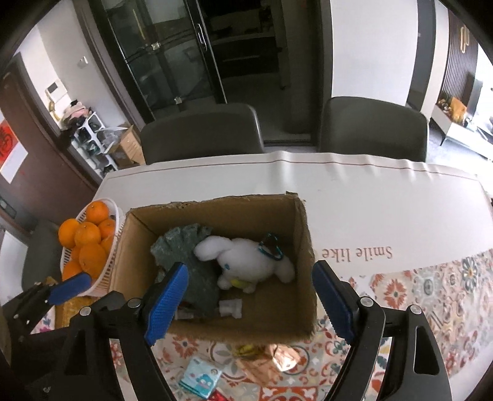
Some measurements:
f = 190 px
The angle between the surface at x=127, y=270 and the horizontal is 89 degrees.
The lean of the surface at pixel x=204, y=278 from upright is 20 degrees.
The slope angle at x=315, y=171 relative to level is 0 degrees.
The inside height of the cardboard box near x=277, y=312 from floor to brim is 138 mm.
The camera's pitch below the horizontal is 54 degrees.
